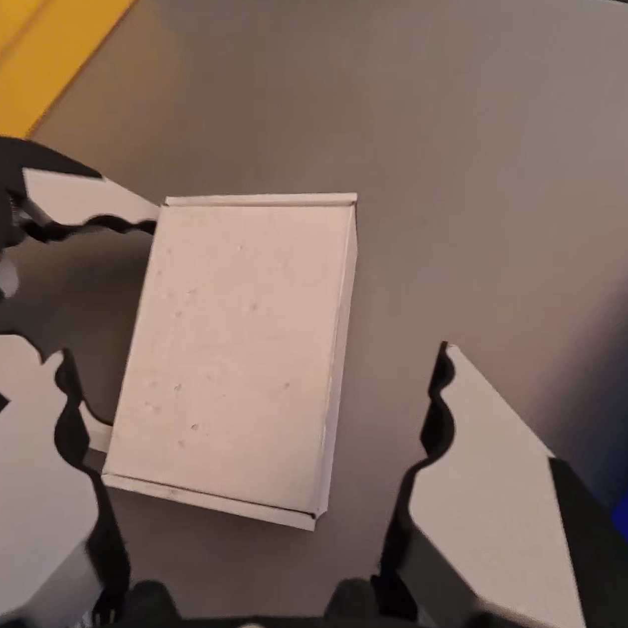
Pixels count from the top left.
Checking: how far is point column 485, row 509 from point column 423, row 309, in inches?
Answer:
Roughly 7.0 in.
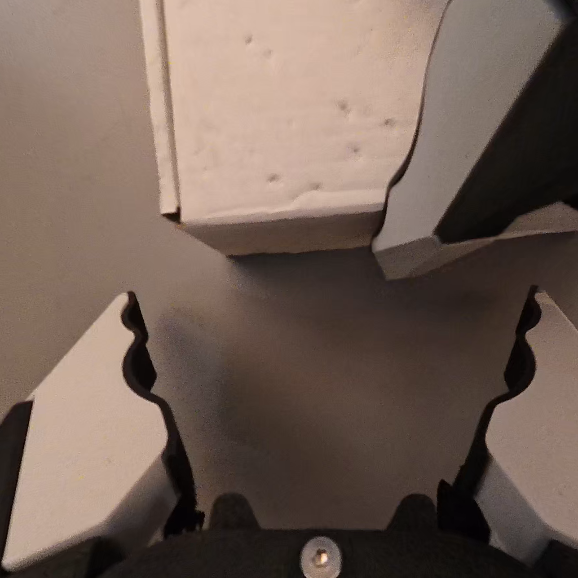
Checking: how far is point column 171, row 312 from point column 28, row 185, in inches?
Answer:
Roughly 3.3 in.
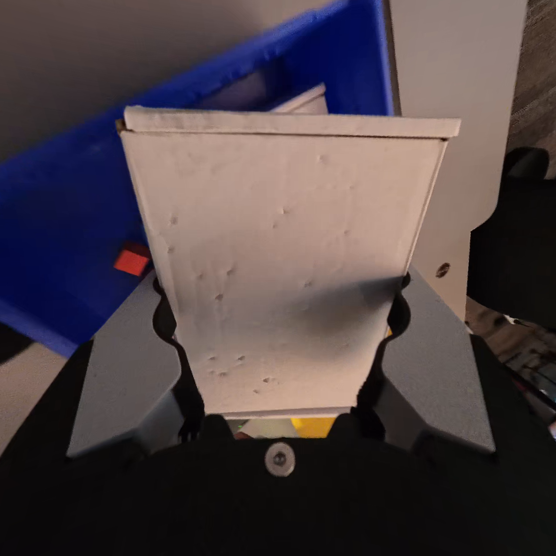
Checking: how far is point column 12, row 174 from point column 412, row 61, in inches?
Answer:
Roughly 12.5 in.
